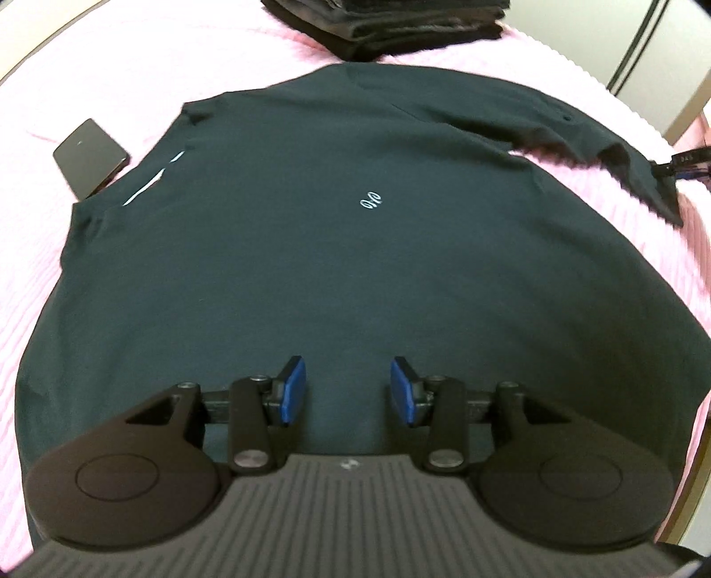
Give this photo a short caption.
Gripper above a garment spread out flat

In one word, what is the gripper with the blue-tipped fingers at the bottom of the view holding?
Nothing

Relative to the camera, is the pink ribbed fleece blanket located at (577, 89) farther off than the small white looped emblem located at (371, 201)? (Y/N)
Y.

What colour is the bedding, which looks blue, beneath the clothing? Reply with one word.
Pink

